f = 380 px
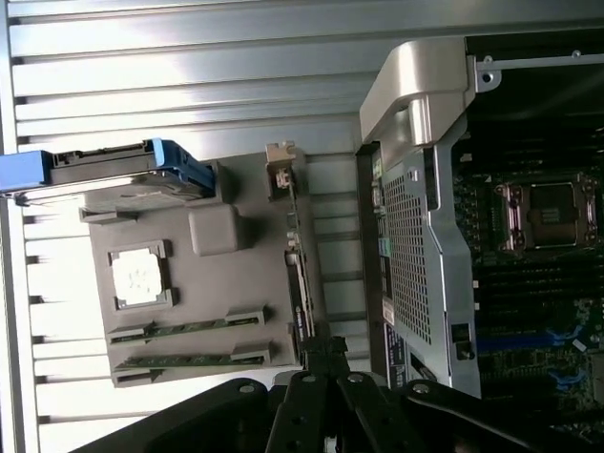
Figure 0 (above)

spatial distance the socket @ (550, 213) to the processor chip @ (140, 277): 39.0 cm.
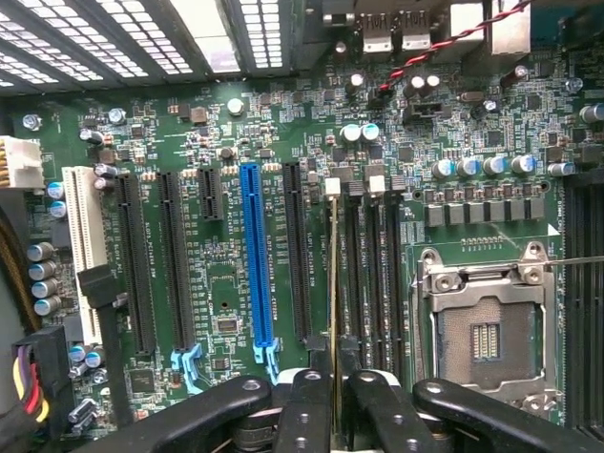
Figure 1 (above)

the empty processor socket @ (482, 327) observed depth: 19.6 cm.
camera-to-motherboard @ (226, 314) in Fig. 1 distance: 19.5 cm.
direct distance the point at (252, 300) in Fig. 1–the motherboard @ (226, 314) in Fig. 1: 1.9 cm.
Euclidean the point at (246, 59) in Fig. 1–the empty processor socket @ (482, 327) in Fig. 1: 17.6 cm.
